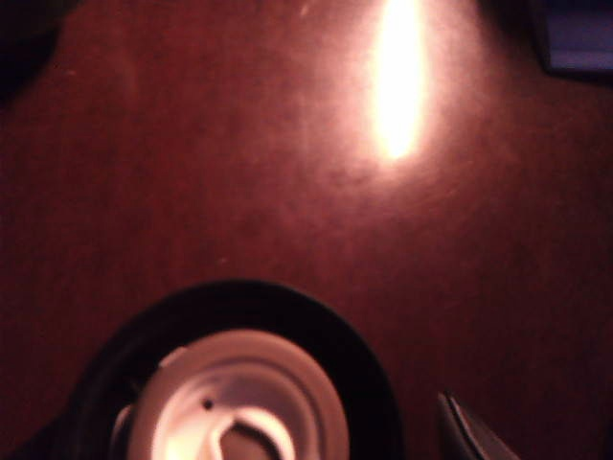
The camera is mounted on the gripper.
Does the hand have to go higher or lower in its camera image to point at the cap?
Up.
